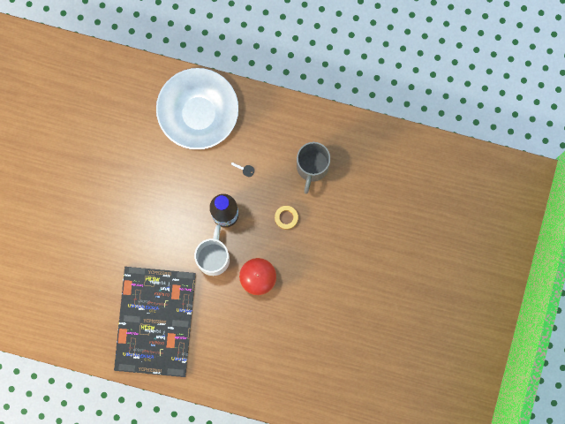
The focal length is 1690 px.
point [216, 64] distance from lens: 4.7 m
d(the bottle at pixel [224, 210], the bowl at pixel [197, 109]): 0.3 m
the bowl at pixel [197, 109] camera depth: 3.8 m
